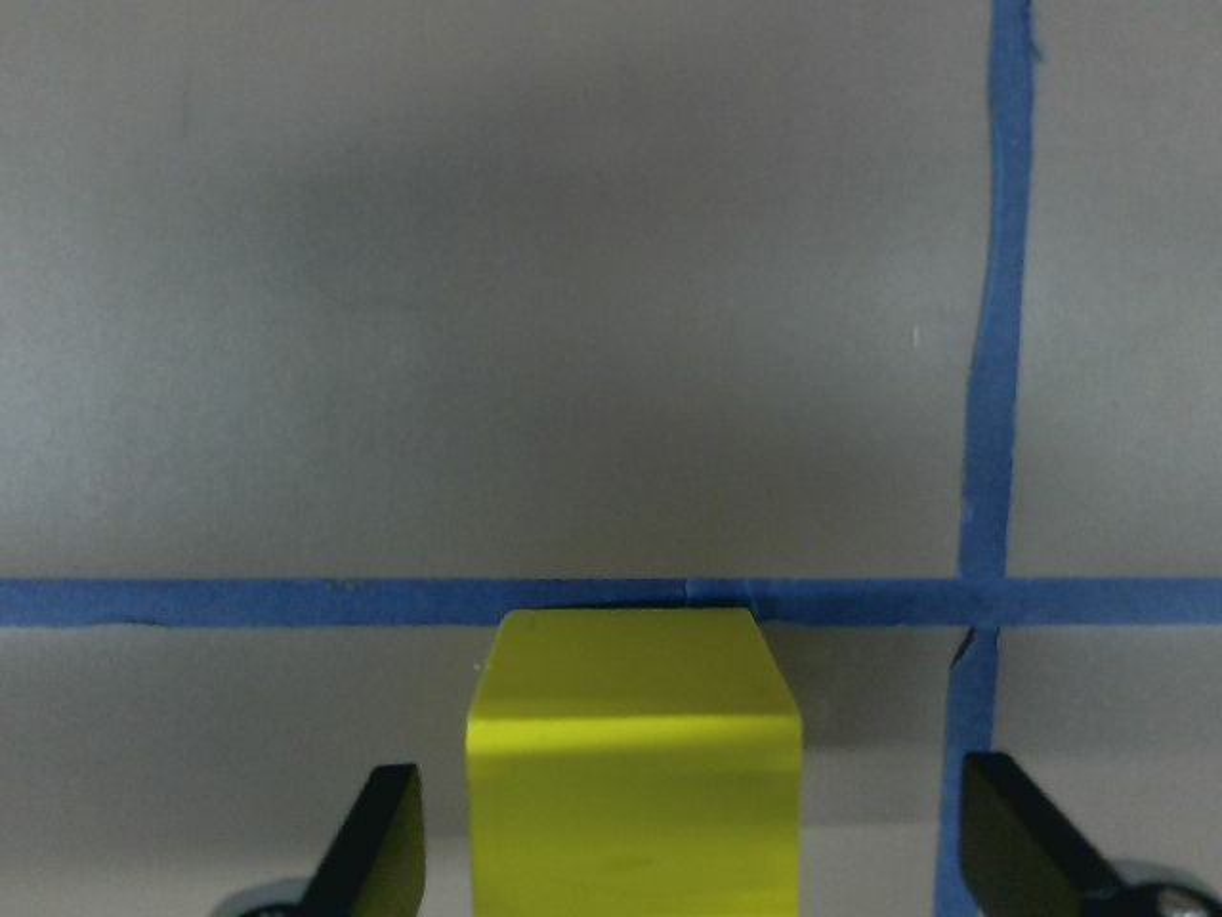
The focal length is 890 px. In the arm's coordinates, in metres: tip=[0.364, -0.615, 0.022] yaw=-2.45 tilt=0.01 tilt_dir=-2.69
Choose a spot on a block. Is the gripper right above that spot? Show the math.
Block: at (634, 736)
Where the gripper would land: (684, 779)
Offset right in the image ~ -0.010 m
Offset up in the image ~ 0.020 m
Image right, in the arm's axes = (cos(yaw), sin(yaw)) = (cos(-2.45), sin(-2.45)) = (-0.770, -0.638)
Image up, in the arm's axes = (-sin(yaw), cos(yaw)) = (0.638, -0.770)
Move = offset right * image right + offset up * image up = -0.010 * (-0.770, -0.638) + 0.020 * (0.638, -0.770) = (0.020, -0.009) m
New position = tip + move = (0.364, -0.615) + (0.020, -0.009) = (0.384, -0.624) m
Distance to move = sqrt(0.020**2 + (-0.009)**2) = 0.022 m
Lined up (within 0.02 m)? 0.022 >= 0.02, so no
